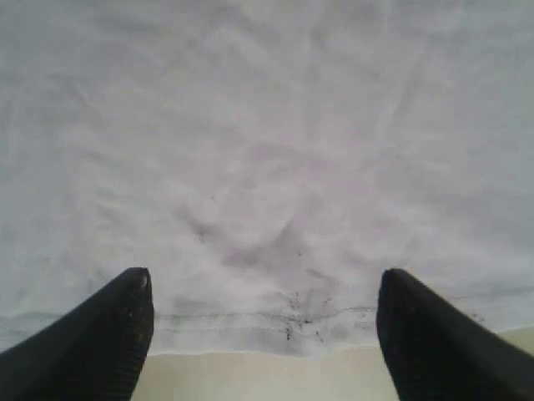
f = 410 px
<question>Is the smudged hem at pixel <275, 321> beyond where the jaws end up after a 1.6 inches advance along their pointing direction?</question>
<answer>Yes.</answer>
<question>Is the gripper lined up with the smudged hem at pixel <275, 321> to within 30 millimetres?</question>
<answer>No.</answer>
